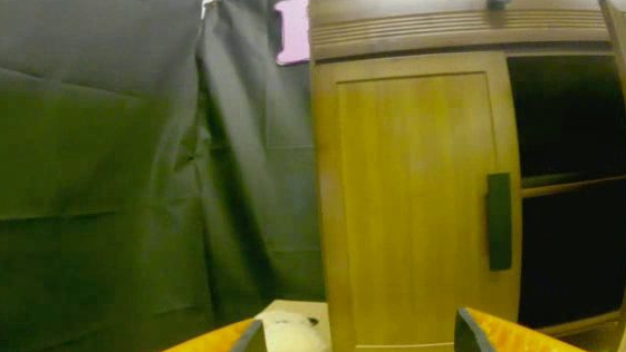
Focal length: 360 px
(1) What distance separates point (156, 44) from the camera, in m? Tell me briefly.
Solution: The estimated depth of point (156, 44) from the camera is 1.370 m.
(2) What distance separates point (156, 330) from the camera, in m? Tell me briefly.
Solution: The estimated depth of point (156, 330) from the camera is 1.193 m.
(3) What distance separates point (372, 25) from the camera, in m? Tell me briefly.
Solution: The estimated depth of point (372, 25) from the camera is 0.480 m.
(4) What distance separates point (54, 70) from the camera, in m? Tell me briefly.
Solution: The estimated depth of point (54, 70) from the camera is 0.927 m.
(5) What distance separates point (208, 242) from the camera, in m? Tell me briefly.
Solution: The estimated depth of point (208, 242) from the camera is 1.556 m.
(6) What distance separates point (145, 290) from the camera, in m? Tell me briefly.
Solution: The estimated depth of point (145, 290) from the camera is 1.194 m.
